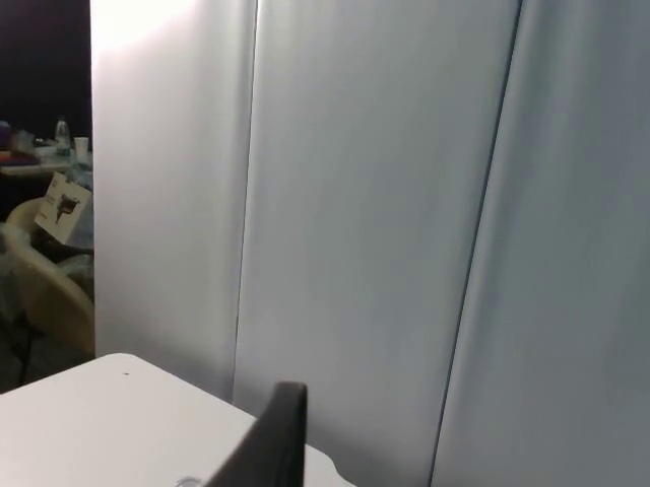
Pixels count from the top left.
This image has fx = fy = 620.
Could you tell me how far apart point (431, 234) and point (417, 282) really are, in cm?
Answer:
7.1 cm.
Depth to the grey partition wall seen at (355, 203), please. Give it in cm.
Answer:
85.8 cm.
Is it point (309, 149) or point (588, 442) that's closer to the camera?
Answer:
Point (588, 442).
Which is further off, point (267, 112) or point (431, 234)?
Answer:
Point (267, 112).
